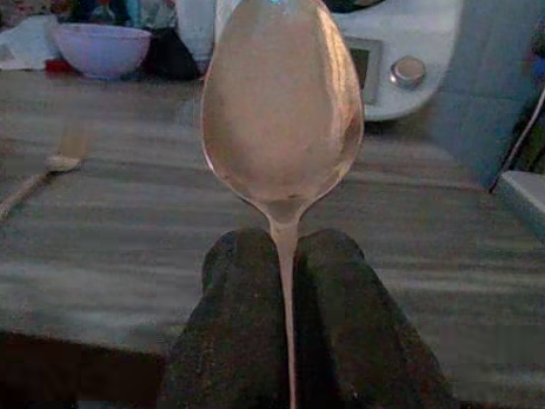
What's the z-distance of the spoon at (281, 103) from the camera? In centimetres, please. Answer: Around 12.1cm
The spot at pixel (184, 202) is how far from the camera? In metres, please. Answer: Around 0.306m
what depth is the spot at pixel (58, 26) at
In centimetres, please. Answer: Around 67.9cm
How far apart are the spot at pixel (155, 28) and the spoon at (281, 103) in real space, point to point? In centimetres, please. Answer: Around 69.9cm
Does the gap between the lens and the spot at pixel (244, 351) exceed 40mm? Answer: Yes
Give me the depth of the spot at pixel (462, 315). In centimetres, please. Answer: Around 23.4cm
